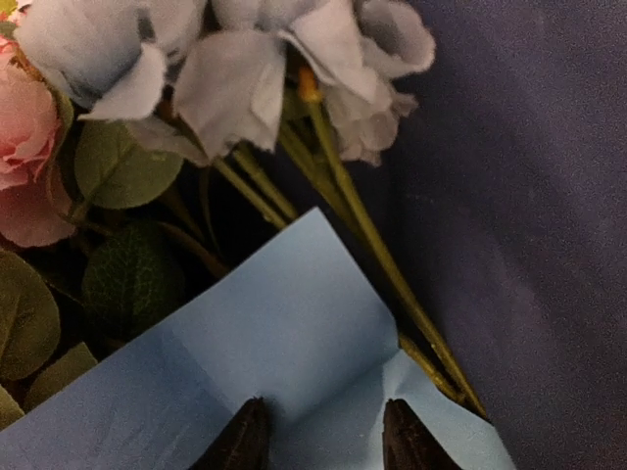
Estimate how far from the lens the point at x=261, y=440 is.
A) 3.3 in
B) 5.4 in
A)

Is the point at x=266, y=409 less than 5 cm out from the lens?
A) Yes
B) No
B)

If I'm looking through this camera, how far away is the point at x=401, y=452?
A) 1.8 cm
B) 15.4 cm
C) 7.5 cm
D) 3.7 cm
C)

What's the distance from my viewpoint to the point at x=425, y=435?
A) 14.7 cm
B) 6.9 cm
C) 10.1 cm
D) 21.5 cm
B)

